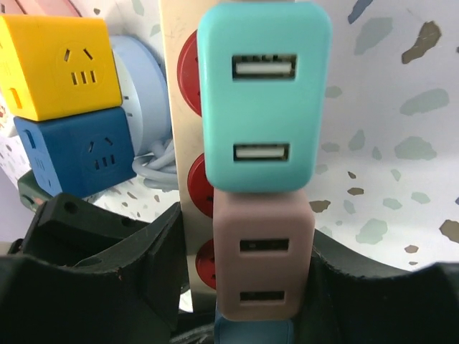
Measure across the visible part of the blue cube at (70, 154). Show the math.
Physical size ≈ 7.7 cm
Opposite edges: (29, 159), (133, 149)
Apparent size = √((133 − 29)² + (159 − 149)²) = 104 px
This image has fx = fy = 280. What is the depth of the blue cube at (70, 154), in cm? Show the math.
Distance = focal length × physical size ÷ apparent size = 280 × 7.7 ÷ 104 = 20.7 cm
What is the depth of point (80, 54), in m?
0.181
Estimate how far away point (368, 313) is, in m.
0.055
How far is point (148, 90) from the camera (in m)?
0.207
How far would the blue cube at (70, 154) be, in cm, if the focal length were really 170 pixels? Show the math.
Distance = focal length × physical size ÷ apparent size = 170 × 7.7 ÷ 104 = 12.6 cm
